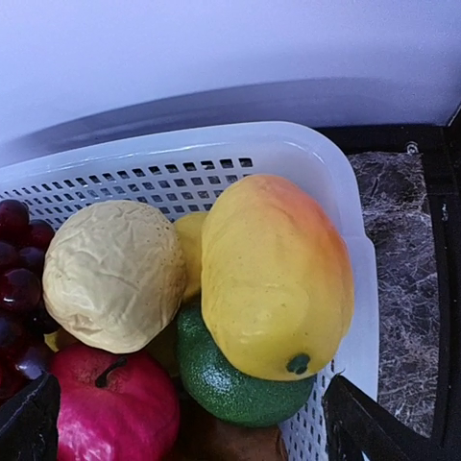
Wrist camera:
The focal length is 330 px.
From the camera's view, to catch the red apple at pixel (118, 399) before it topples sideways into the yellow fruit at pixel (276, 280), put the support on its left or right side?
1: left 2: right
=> 2
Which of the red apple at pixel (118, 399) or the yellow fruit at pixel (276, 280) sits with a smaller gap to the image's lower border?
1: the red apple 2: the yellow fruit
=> 1
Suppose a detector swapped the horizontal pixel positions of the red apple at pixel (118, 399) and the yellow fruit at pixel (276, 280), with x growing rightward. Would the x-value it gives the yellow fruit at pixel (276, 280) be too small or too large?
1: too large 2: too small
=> 2
